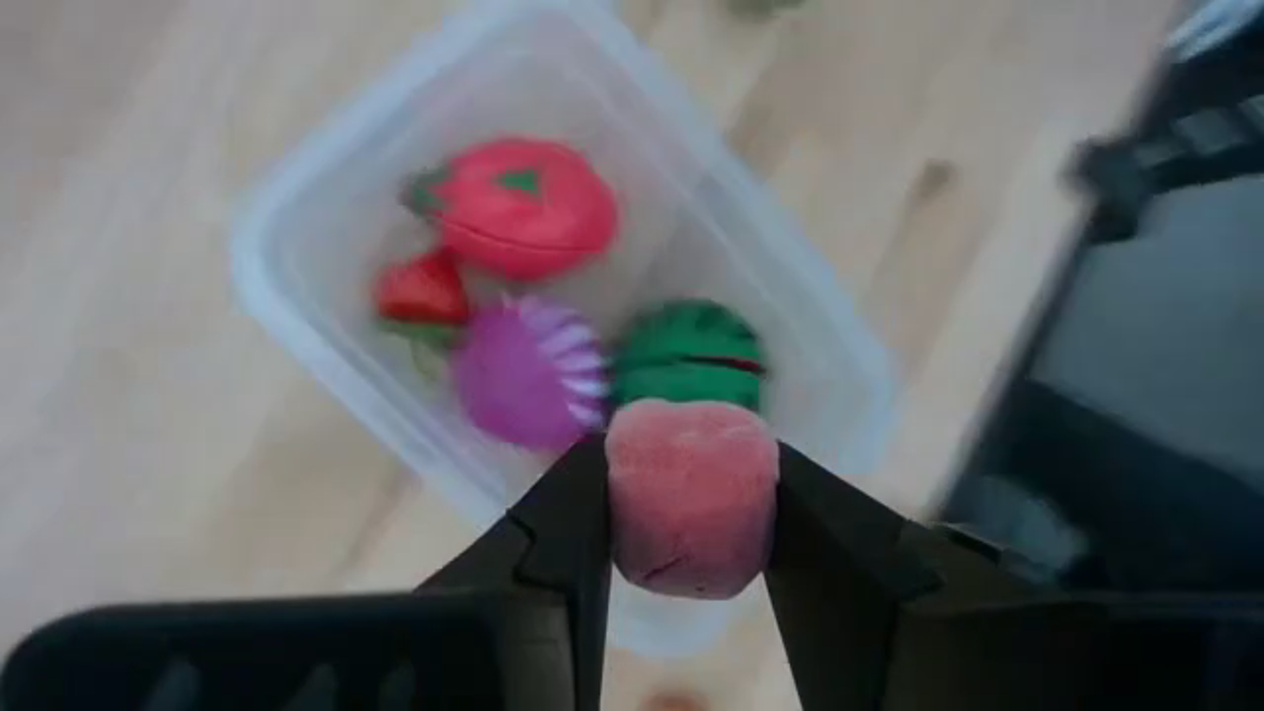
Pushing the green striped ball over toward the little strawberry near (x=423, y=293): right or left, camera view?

left

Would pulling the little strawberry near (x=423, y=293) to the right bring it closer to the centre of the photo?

yes

